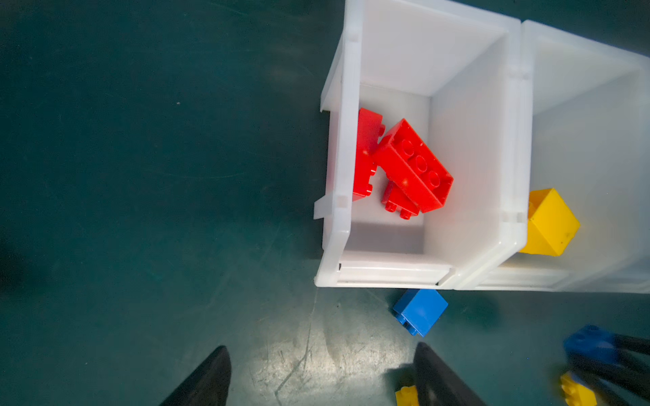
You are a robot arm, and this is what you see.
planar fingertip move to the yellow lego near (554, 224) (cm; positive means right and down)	(18, -1)
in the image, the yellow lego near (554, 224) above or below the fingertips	above
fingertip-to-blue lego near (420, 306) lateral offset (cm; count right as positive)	9
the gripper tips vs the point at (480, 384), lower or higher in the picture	higher
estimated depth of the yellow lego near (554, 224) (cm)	17
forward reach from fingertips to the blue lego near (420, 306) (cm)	9
